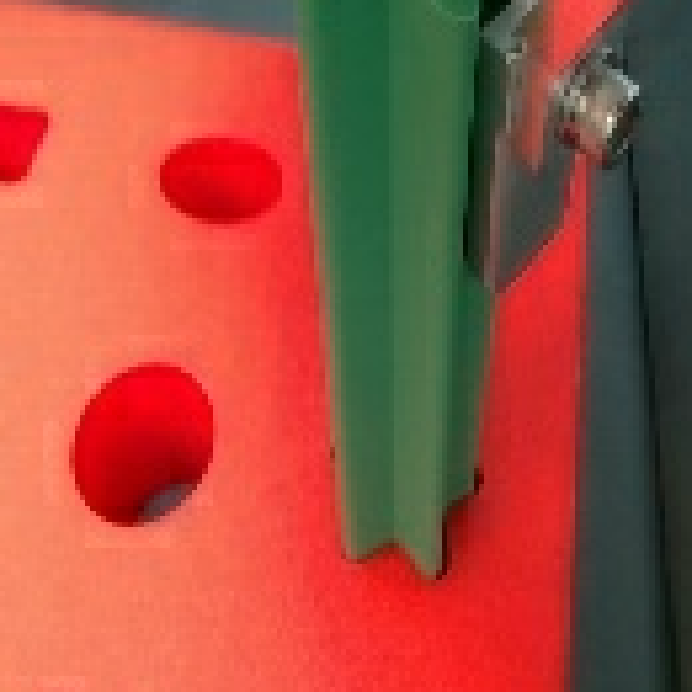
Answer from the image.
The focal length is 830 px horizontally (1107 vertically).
Which is the more distant of the surface at (279, 295) and the surface at (465, 311)?
The surface at (279, 295)
If I'm looking through this camera, how far away is the surface at (353, 348)? A rough figure will do.
16 cm
How distant is the surface at (465, 311) from the surface at (614, 439)? A rough figure will do.
13 cm
Depth estimate for the surface at (582, 449), please. A rough figure will do.
26 cm
Are the camera and the surface at (614, 439) separated by more than 10 cm? Write 1 for yes and 0 for no.
1
Tell me how far it is between the surface at (34, 306) and the surface at (353, 348). A rough figure will do.
11 cm
For this image, determine the depth of the surface at (34, 306). A rough figure will do.
23 cm
I'm wondering how far the surface at (582, 449) is from the surface at (279, 295). A rough figure will do.
10 cm
